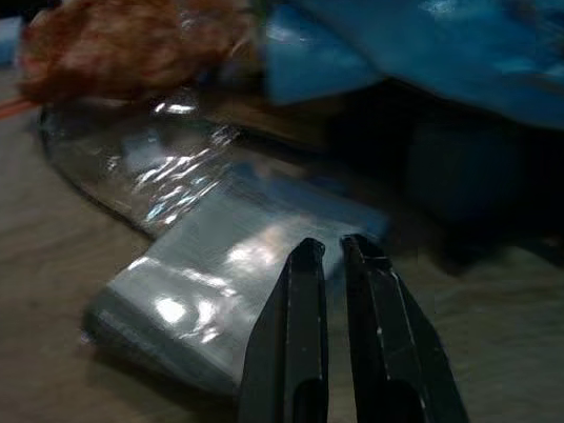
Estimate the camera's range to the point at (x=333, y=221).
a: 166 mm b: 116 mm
a
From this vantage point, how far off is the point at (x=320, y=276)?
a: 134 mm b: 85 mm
b
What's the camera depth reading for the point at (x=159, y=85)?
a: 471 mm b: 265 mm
b
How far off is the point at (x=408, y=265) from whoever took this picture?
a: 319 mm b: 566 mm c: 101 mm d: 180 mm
d
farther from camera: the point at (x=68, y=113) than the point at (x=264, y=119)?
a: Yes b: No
a
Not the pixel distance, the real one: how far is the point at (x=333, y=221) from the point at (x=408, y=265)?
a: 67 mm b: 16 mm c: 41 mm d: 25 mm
c
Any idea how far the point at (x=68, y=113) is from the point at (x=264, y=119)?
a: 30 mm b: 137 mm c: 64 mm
b
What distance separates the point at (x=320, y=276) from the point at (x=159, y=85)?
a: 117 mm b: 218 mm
b
